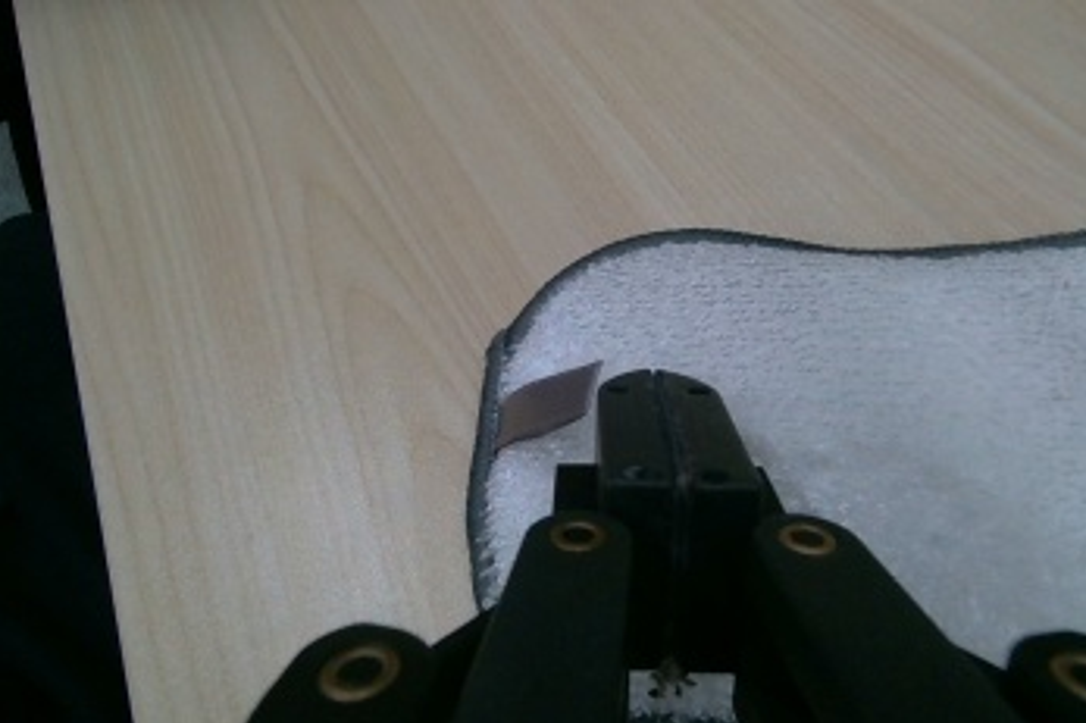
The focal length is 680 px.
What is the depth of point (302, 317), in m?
0.161
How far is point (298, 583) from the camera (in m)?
0.132
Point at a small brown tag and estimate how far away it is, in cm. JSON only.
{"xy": [546, 405], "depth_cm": 14.1}
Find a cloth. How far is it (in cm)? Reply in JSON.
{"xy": [940, 392], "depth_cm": 13.0}
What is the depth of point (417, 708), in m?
0.051
